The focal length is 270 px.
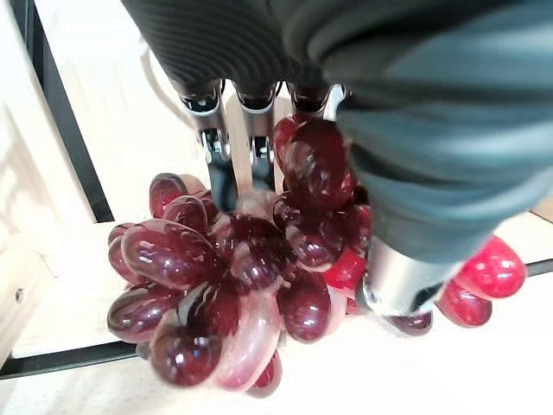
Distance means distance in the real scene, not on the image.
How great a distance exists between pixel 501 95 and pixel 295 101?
98 millimetres

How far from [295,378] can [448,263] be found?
0.09 meters

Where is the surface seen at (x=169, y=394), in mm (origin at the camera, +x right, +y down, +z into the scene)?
(-48, 73, 117)

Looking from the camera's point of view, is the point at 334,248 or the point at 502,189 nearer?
the point at 502,189

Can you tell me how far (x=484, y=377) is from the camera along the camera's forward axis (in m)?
0.13

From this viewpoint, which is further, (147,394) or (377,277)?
(147,394)

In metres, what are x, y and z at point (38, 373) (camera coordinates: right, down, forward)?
(-0.108, 0.067, 0.120)

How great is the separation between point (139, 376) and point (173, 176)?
93 millimetres

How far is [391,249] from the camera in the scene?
69 mm

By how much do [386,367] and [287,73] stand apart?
130 millimetres

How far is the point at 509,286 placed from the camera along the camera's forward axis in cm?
8.8

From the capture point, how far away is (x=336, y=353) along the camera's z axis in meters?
0.13

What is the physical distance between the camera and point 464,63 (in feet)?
0.13

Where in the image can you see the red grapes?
(225, 276)

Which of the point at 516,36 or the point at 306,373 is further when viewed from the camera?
the point at 306,373

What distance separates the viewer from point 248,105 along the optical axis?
0.12 meters

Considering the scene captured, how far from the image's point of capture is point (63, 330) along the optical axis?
135mm

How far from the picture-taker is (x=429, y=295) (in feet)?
0.25
